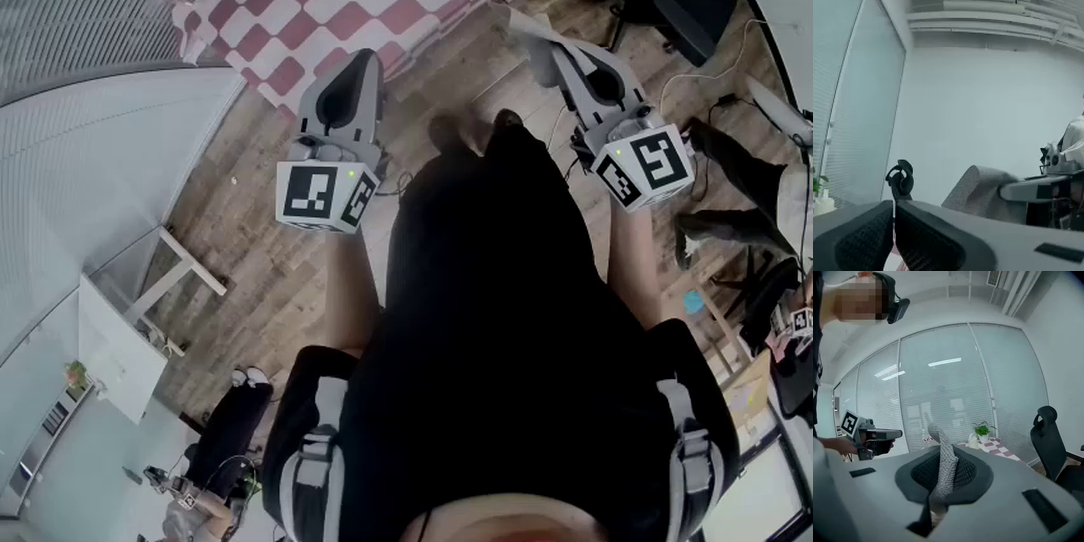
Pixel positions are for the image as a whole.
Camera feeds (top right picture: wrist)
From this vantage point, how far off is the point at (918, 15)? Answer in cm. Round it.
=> 180 cm
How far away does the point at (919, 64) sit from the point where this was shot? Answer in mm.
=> 2040 mm
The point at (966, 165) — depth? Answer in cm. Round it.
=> 191 cm
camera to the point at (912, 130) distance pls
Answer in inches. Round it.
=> 75 in
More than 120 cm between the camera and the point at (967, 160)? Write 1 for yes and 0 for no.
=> 1
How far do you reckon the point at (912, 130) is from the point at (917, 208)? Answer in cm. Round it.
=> 187 cm
